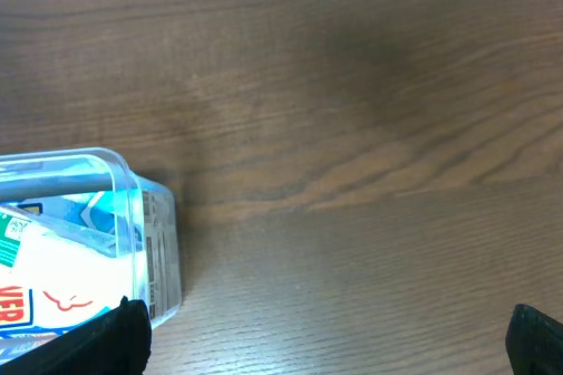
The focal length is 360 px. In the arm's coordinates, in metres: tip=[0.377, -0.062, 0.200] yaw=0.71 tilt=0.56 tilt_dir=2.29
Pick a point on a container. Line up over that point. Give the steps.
Container: at (77, 185)
Spot straight below the gripper: (330, 273)
Offset right in the picture ≈ -0.191 m
Offset up in the picture ≈ 0.066 m
Picture right, in the arm's axes = (cos(yaw), sin(yaw)) = (cos(0.71), sin(0.71)) = (0.758, 0.652)
Picture up, in the arm's axes = (-sin(yaw), cos(yaw)) = (-0.652, 0.758)
Move = offset right × picture right + offset up × picture up = -0.191 × (0.758, 0.652) + 0.066 × (-0.652, 0.758) = (-0.188, -0.075) m
New position = tip + move = (0.377, -0.062) + (-0.188, -0.075) = (0.189, -0.137) m
Length of the move = √((-0.188)² + (-0.075)²) = 0.202 m
Lined up before moving (within 0.02 m)? 0.202 ≥ 0.02, so no
